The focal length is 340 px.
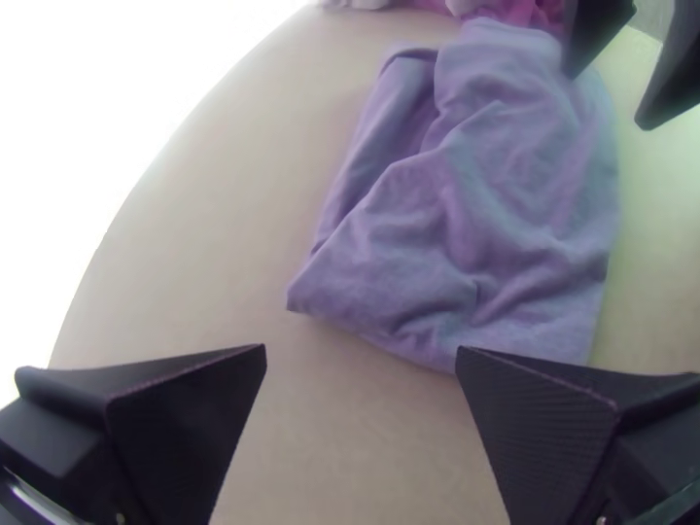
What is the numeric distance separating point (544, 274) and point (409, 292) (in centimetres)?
7.7

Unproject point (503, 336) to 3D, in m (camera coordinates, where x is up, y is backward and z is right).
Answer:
(-0.039, -0.162, 0.081)

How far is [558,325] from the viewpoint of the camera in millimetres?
156

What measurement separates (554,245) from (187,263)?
26.1cm

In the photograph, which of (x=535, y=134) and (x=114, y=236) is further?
(x=114, y=236)

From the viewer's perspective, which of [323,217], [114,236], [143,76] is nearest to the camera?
[323,217]

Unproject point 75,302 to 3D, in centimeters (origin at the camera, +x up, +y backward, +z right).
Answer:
(-4.1, -27.0, -29.6)

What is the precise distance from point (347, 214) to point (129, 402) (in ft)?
0.592

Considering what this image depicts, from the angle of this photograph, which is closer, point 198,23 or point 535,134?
point 535,134

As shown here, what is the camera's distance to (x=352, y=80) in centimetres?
29.2

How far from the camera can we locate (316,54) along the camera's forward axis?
1.064 feet

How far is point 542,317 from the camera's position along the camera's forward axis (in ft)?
0.524

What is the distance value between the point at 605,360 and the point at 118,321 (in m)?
0.378

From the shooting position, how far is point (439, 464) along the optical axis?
16.1 centimetres

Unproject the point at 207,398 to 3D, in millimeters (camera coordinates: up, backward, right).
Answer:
(-33, -73, -35)

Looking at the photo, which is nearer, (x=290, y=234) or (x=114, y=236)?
(x=290, y=234)

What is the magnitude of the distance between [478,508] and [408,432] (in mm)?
66

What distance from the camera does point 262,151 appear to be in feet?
0.913

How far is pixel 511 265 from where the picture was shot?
0.168 meters

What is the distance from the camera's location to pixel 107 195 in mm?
323

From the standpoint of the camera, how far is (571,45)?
0.404 feet

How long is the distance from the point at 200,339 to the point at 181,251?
8.1 cm

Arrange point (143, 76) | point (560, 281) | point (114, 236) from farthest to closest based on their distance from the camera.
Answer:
point (143, 76)
point (114, 236)
point (560, 281)
